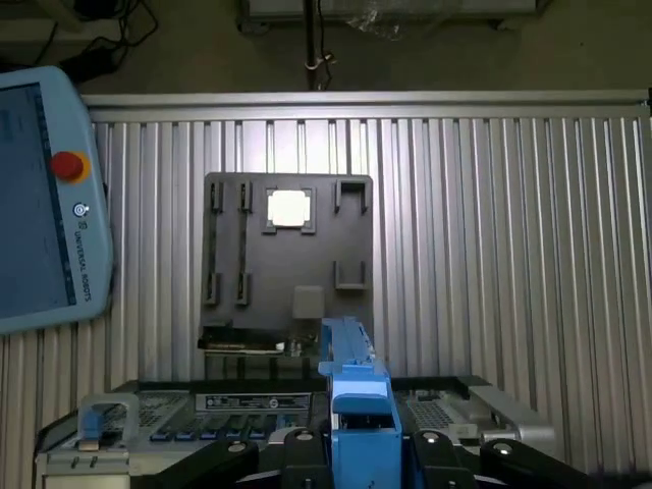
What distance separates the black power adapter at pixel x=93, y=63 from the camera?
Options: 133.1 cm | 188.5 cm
133.1 cm
